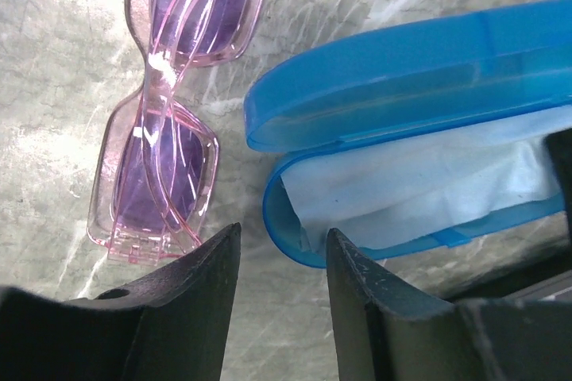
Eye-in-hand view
How far should the end effector advance along its axis to be level with the lid? The approach-axis offset between the TCP and the lid is 0.049 m.
Tell me which way, left or right, the TCP should go for the lid. Horizontally, the lid is offset from the gripper to the right.
